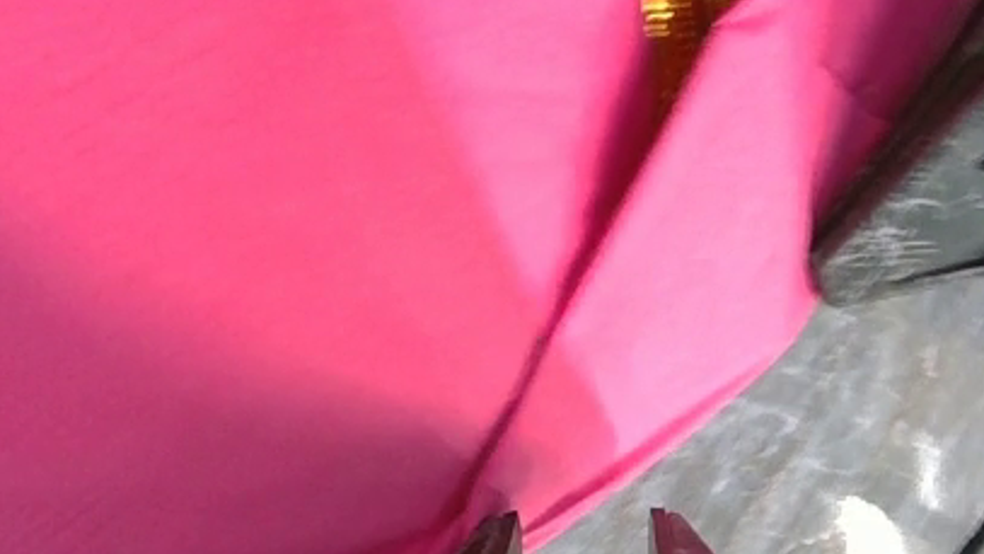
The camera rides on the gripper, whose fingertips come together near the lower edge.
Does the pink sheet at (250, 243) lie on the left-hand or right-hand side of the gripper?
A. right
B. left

B

